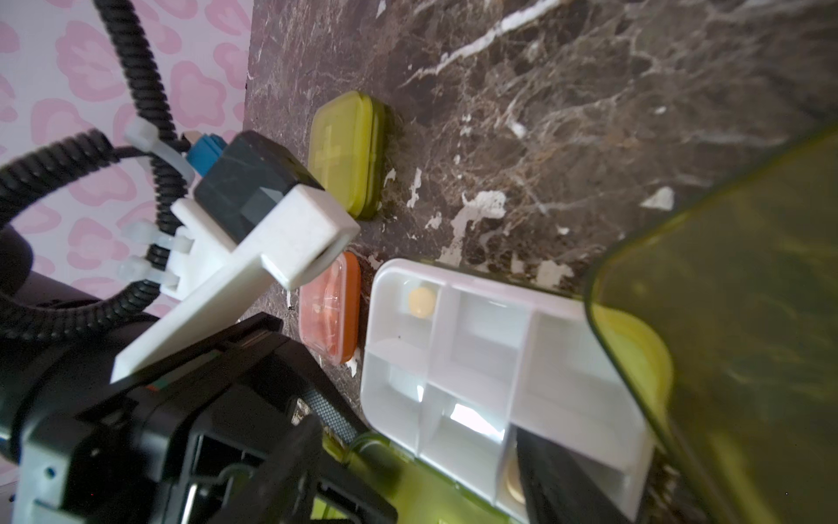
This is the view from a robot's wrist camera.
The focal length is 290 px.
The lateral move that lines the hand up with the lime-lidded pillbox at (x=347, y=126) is 4 cm to the left.
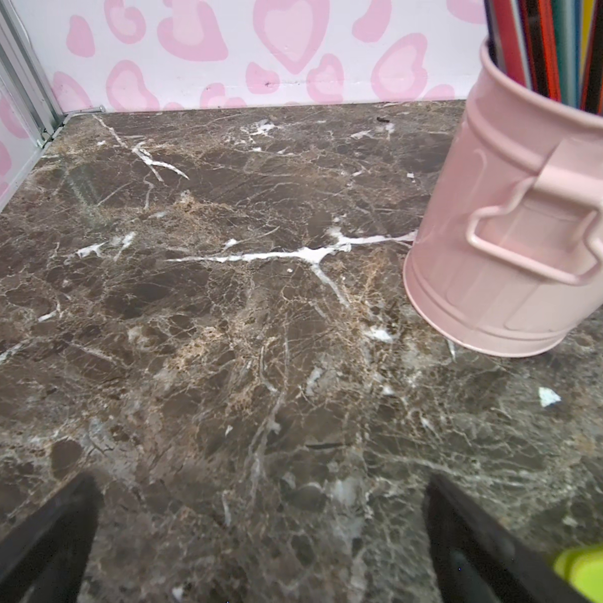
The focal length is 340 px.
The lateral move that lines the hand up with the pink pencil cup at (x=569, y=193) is 10 cm to the right.
